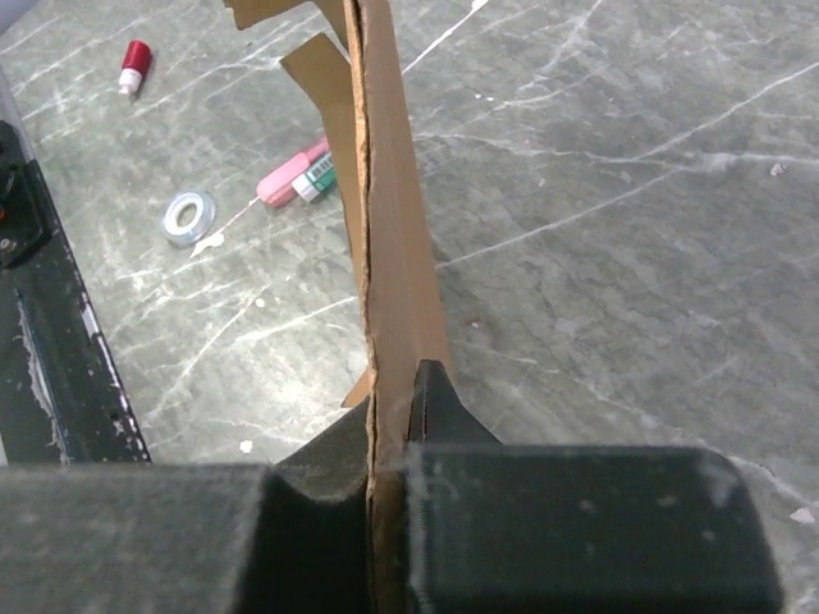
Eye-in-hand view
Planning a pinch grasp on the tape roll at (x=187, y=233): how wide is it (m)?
Something like 0.049 m.
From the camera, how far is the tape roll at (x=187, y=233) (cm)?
Looks like 46.0 cm.
